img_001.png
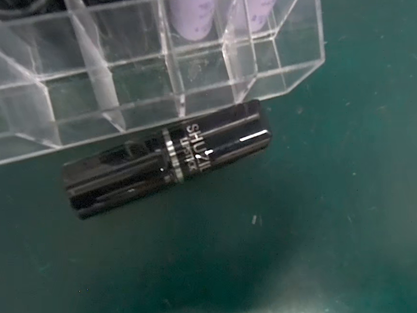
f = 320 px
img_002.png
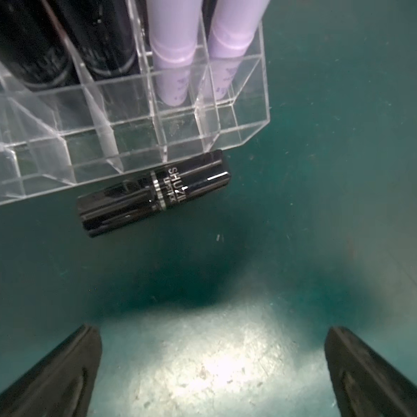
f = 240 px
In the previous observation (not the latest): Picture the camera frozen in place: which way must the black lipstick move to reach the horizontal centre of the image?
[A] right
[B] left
A
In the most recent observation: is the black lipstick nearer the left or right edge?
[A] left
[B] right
A
